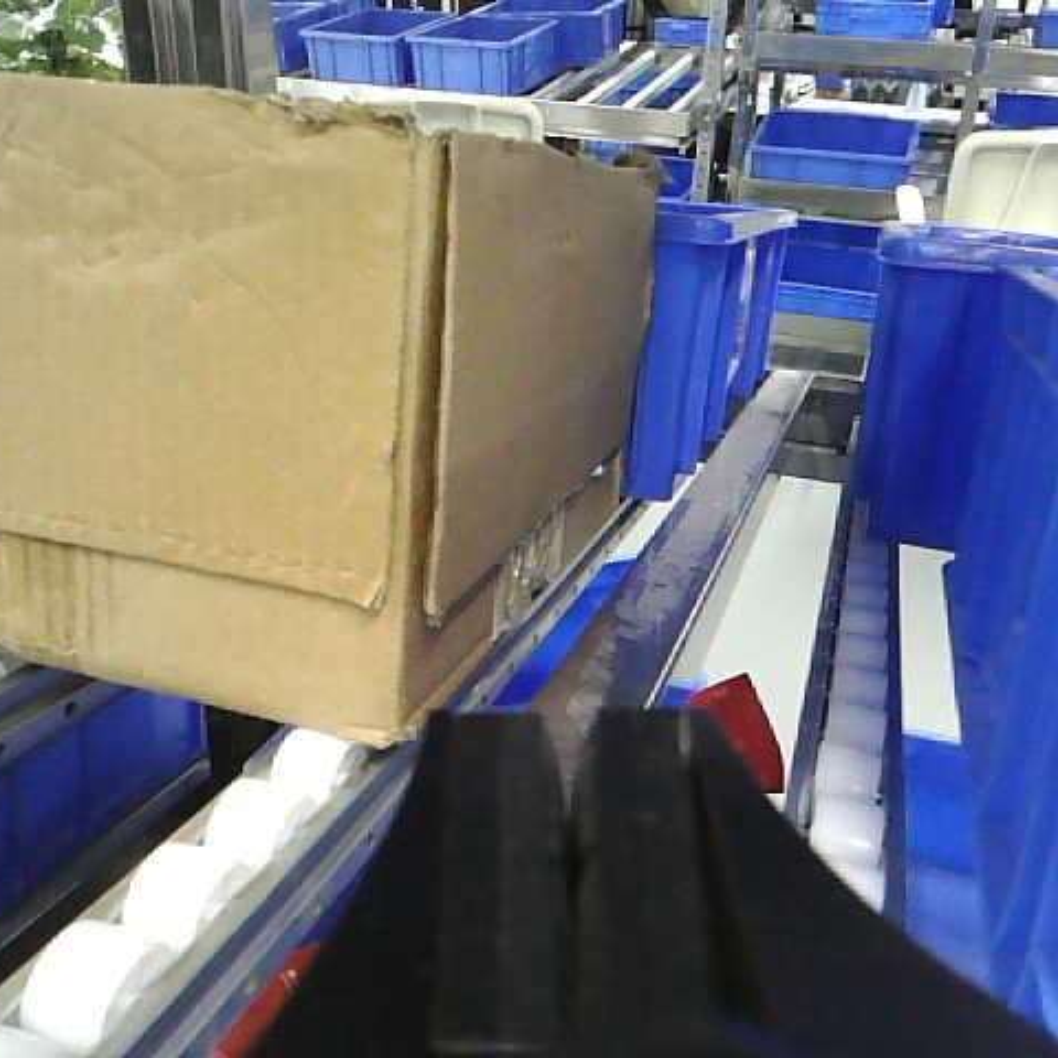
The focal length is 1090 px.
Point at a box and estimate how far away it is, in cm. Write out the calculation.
Pixel: (190, 375)
Opposite edges: (198, 697), (266, 97)
Apparent span = sqrt((266 - 198)**2 + (697 - 97)**2) = 604 px
Physical span ~ 19.7 cm
Distance = focal length * physical span / apparent span = 1090 * 19.7 / 604 = 35.6 cm
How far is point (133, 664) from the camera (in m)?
0.374
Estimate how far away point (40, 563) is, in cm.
36.8
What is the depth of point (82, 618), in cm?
37.2
